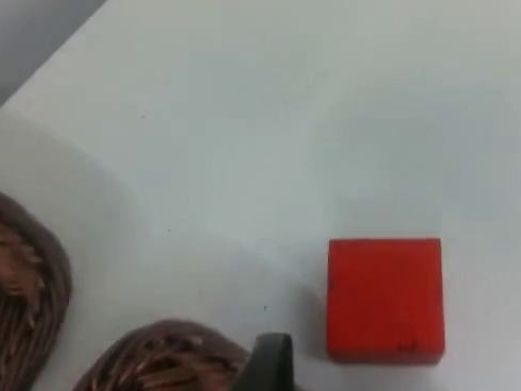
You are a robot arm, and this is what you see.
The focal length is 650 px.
Query: What would you say the width of the red cube is in cm? No need to be exact. Number only.
Result: 5
